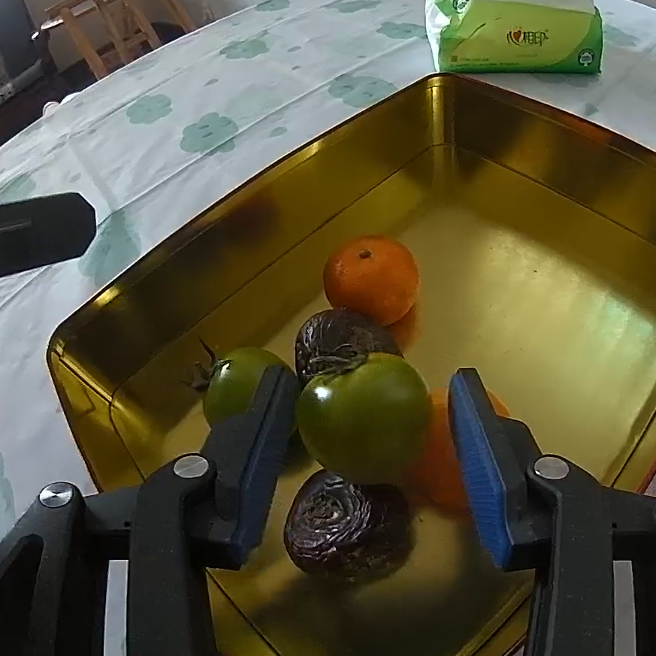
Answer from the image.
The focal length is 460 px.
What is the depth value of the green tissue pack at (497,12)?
Approximately 295 mm
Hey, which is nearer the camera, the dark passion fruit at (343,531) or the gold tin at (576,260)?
The dark passion fruit
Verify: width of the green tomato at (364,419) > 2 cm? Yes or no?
Yes
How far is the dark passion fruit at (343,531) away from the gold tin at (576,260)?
Approximately 156 mm
